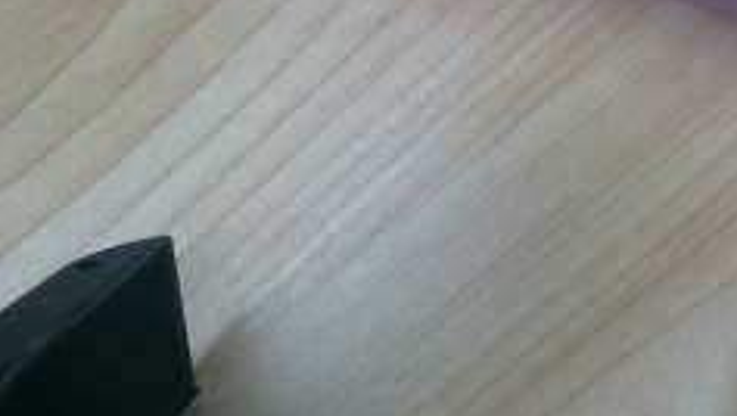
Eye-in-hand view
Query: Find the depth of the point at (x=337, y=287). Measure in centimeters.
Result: Roughly 10.3 cm.
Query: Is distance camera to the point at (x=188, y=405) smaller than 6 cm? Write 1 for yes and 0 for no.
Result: 0
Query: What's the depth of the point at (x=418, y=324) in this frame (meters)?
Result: About 0.099 m.
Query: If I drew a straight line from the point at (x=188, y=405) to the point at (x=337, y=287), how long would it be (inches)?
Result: 1.0 in
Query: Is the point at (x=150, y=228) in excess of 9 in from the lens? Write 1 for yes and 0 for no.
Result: 0
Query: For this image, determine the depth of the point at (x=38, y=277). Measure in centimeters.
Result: Looks like 11.0 cm.
